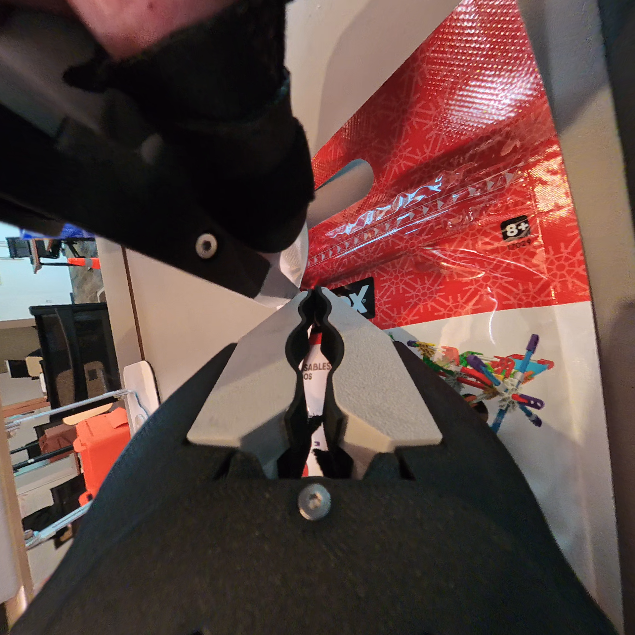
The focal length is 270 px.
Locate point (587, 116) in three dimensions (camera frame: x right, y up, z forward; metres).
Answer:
(0.086, 0.064, 0.084)

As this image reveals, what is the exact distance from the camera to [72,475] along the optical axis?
424.5 cm

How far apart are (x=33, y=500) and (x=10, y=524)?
6.09m

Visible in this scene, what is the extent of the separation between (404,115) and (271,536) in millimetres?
156

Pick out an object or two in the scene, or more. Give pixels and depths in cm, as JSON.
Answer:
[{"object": "coloured rod-and-connector model", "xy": [498, 378], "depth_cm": 10.7}, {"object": "orange case", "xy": [99, 443], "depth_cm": 133.4}, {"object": "plastic toy bag", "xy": [446, 219], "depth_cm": 11.3}]

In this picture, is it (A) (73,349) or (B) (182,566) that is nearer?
(B) (182,566)

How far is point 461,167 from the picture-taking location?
108 millimetres

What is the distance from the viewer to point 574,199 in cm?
8.9

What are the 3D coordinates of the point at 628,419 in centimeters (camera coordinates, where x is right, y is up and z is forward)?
(10.1, -3.3, 8.7)

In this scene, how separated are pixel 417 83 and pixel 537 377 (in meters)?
0.13

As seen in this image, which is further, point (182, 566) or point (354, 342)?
point (354, 342)

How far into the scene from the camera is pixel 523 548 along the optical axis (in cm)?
4.7

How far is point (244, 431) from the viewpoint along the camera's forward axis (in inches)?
2.56

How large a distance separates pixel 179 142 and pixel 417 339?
0.11m

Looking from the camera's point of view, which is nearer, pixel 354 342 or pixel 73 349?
pixel 354 342

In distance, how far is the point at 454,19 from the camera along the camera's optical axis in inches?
4.08

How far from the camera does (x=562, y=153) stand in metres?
0.09

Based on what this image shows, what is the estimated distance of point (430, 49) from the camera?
0.11m
